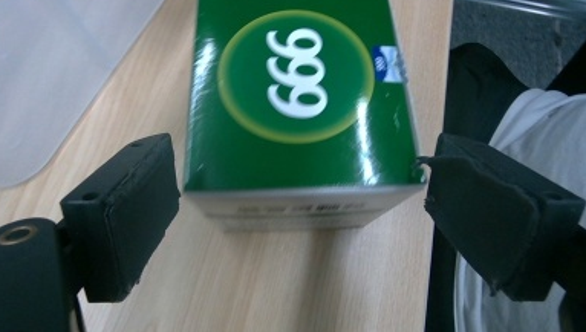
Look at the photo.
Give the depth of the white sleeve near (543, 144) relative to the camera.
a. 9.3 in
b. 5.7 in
a.
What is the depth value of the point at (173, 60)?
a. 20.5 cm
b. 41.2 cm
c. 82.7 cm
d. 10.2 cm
a.
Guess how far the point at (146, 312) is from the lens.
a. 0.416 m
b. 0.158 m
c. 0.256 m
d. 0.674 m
b.
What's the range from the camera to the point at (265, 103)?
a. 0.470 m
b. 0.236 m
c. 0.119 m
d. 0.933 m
c.
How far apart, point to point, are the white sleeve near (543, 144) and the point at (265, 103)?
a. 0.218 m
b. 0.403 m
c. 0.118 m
a.
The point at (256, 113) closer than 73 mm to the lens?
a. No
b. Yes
a.
